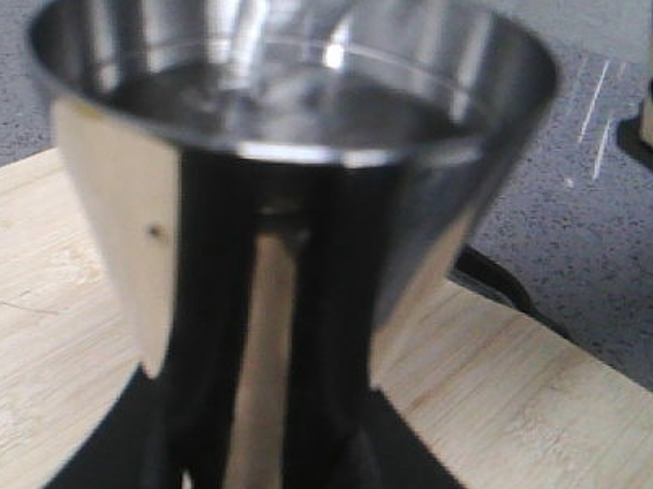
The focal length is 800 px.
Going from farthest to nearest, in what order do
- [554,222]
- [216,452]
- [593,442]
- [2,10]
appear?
1. [2,10]
2. [554,222]
3. [593,442]
4. [216,452]

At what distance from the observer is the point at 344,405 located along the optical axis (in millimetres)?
82

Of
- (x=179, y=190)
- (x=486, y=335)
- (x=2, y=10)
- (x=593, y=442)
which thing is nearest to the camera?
(x=179, y=190)

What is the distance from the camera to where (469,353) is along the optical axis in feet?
0.855

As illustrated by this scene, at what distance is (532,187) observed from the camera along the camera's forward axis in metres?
0.377

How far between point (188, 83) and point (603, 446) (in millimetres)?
187

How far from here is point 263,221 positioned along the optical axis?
0.061 metres

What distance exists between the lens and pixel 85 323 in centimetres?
24.7

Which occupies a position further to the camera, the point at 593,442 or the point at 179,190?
the point at 593,442

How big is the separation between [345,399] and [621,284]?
10.71 inches

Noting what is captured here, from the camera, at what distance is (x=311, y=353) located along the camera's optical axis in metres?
0.074

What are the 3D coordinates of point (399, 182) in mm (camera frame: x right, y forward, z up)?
(5, 61, 5)

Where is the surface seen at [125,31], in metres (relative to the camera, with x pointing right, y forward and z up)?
(-0.024, 0.093, 0.026)

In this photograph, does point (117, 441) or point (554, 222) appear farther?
point (554, 222)

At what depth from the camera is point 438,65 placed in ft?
0.326

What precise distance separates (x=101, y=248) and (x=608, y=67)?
1.543ft

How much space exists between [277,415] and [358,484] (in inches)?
0.40

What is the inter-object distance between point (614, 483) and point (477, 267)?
0.098 metres

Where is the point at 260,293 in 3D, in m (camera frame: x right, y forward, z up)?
(-0.006, 0.067, -0.004)

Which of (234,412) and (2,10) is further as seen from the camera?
(2,10)

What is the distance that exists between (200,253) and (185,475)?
28 mm

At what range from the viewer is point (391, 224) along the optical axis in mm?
64

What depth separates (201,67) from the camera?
98 millimetres
